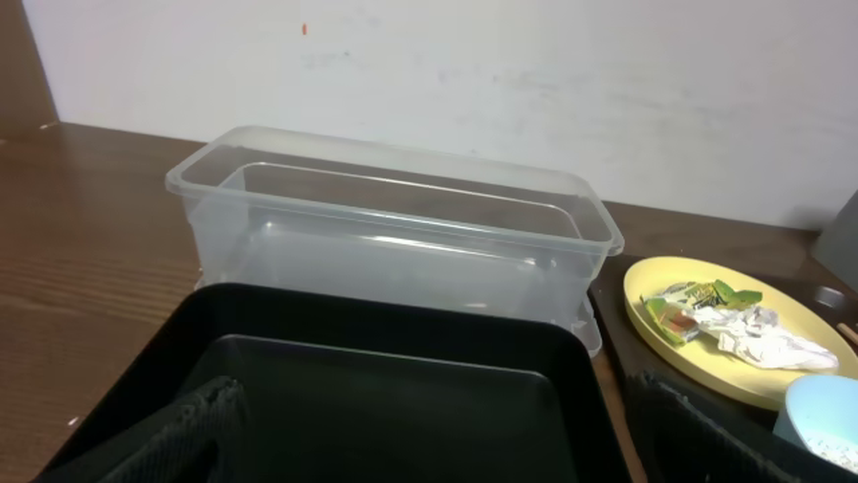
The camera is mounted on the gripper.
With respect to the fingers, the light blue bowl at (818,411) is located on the right.
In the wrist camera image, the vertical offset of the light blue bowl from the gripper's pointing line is 15.7 cm down.
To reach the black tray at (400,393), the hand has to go left.
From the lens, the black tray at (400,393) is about 29.3 cm away.
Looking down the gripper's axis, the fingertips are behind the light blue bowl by 14.0 cm.
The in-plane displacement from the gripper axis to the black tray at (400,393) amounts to 2.1 cm left and 14.8 cm down.
